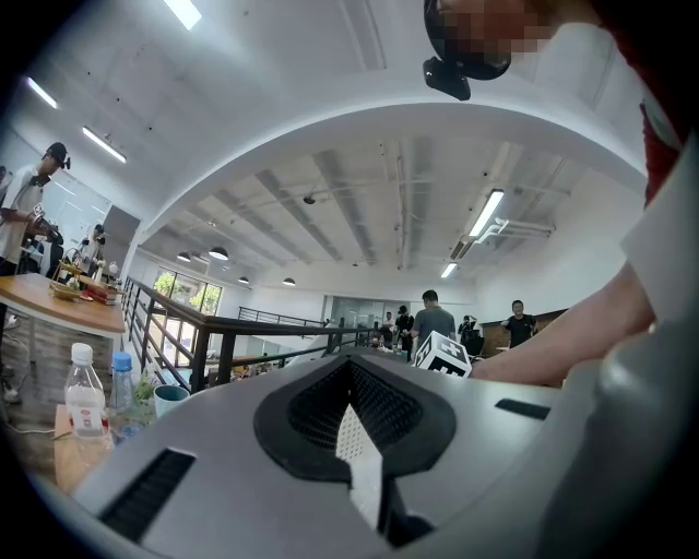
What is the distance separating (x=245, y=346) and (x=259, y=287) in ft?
11.42

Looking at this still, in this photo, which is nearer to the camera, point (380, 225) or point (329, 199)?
point (329, 199)

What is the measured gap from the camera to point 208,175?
1144 mm

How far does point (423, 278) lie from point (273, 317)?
6218 mm

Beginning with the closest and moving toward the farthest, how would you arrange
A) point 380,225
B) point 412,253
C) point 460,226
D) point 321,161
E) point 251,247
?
point 321,161
point 460,226
point 380,225
point 412,253
point 251,247

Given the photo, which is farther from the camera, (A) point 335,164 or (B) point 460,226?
(B) point 460,226

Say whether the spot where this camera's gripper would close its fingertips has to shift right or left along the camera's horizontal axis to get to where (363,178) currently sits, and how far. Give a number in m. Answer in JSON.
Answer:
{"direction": "right", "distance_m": 0.263}

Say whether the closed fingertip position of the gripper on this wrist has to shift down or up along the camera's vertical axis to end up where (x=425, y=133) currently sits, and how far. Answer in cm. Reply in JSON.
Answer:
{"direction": "up", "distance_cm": 87.9}

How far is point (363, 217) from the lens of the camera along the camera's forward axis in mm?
3892

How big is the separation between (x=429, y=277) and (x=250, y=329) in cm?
596.6

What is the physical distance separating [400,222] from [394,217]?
0.41 metres

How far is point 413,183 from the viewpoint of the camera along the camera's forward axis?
2535 millimetres

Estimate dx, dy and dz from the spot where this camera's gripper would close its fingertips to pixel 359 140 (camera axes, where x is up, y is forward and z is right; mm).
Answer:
(892, 734, 64)

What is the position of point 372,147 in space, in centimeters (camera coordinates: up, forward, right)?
(192.4, 208.8, 37.1)

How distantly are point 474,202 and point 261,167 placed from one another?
339.3 centimetres

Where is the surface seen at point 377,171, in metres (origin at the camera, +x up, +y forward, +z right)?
(1.788, 2.523, 0.498)

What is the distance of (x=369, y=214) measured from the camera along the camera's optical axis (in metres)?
3.72

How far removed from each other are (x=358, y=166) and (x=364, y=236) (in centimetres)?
235.0

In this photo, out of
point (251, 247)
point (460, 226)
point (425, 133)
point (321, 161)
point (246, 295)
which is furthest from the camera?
point (246, 295)

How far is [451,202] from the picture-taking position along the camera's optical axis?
2.69 metres

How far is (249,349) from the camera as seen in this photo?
24.805 ft

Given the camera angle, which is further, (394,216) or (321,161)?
(394,216)

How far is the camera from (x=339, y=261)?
6599mm

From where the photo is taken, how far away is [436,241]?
4.10 m

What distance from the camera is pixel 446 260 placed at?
16.166 ft

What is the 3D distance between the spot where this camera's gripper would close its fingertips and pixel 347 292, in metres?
6.20

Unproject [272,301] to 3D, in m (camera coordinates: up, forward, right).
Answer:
(-1.103, 6.814, -3.298)
